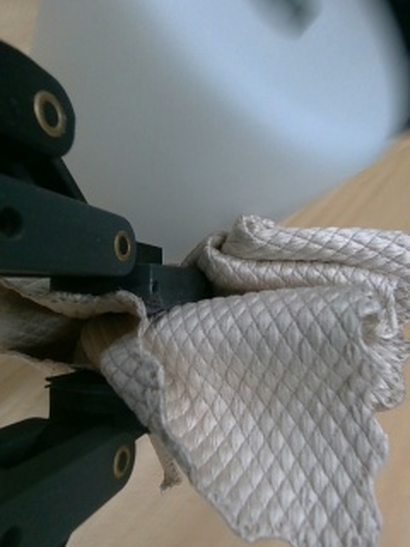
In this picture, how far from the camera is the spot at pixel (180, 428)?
about 6.1 centimetres

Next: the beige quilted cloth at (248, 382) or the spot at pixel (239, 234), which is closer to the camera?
the beige quilted cloth at (248, 382)

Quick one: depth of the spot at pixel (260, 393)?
about 5.9 centimetres

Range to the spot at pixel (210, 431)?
about 5.9 centimetres

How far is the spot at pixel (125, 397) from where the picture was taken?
about 6.8 centimetres

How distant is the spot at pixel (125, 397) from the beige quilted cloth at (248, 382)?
about 2.4 centimetres

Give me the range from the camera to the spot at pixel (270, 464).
about 5.4 centimetres

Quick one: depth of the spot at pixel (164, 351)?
about 6.9 centimetres

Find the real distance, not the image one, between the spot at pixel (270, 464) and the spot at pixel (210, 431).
about 1.1 centimetres

